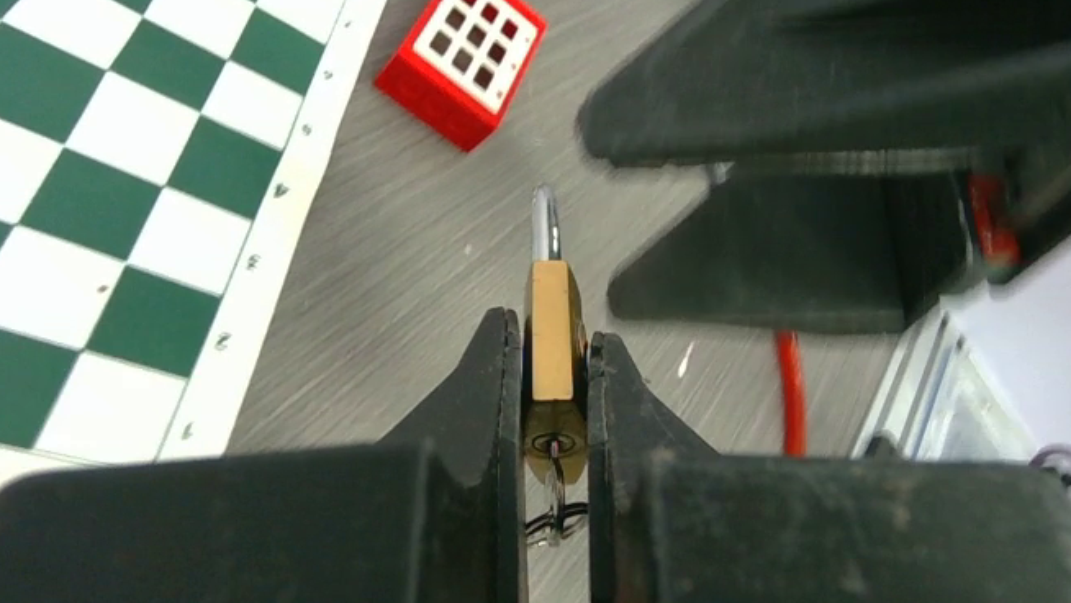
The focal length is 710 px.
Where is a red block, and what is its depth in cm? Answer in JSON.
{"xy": [452, 72], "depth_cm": 37.1}
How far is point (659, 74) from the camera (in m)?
0.116
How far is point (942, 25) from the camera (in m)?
0.113
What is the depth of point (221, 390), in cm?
28.4
